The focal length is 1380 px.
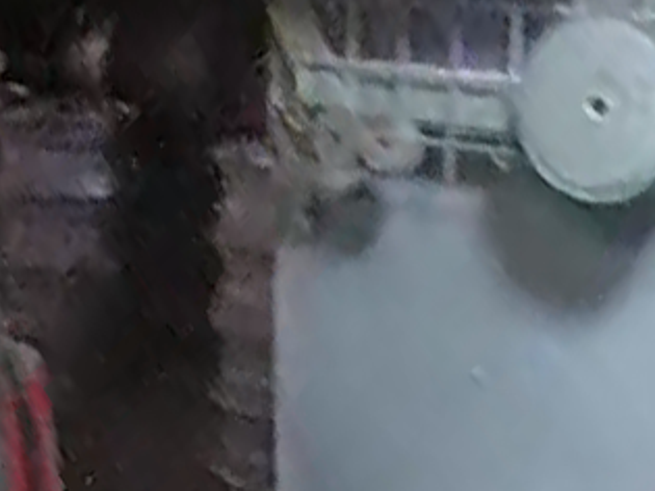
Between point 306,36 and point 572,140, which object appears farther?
point 306,36

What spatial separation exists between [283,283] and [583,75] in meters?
0.370

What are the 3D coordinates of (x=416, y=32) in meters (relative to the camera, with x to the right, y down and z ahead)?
(0.072, -0.171, 1.135)

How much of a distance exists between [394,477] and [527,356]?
20.0cm

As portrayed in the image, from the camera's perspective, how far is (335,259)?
4.014ft

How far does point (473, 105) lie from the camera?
3.737 feet

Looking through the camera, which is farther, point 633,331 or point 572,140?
point 633,331

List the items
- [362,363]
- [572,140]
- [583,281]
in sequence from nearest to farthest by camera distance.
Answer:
[572,140] → [583,281] → [362,363]

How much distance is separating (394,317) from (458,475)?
0.164 meters

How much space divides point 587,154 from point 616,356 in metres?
0.209

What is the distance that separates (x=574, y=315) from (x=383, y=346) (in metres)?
0.179

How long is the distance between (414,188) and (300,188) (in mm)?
126

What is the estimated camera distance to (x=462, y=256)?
1.151 m

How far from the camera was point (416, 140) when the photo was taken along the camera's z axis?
1129mm

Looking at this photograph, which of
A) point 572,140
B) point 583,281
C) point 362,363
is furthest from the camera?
point 362,363

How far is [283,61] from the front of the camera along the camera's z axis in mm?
1195

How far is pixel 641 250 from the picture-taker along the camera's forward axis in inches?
43.17

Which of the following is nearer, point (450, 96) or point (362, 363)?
point (450, 96)

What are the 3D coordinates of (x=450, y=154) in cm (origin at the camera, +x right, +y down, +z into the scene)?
(9.8, -7.2, 111.5)

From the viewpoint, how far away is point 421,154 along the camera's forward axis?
3.687 feet

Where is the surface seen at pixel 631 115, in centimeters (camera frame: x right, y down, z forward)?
(21.7, -9.2, 100.4)

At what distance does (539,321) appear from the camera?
1161 mm

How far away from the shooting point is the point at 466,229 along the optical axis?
113.5 centimetres
